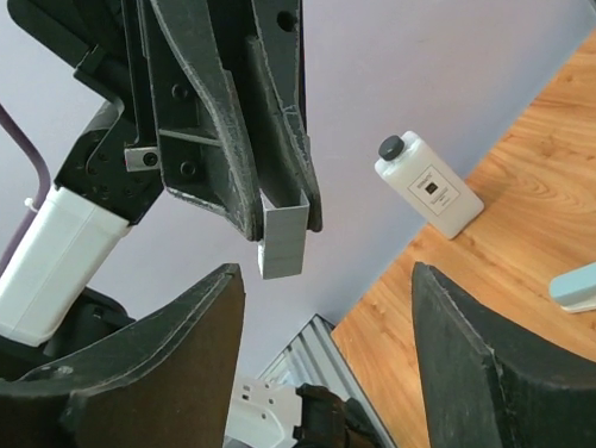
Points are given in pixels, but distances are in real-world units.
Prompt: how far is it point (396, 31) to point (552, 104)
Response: Approximately 10.4 inches

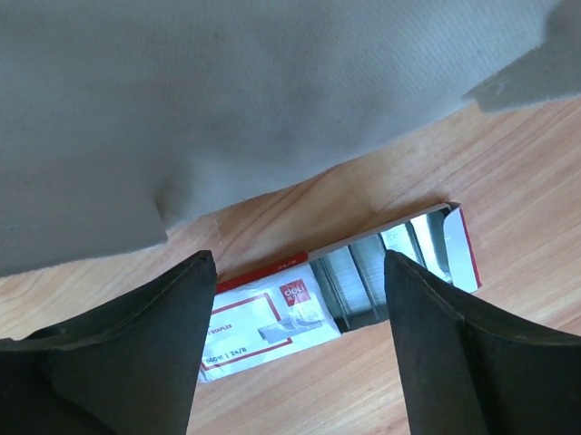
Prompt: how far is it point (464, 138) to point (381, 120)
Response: Approximately 1.6 inches

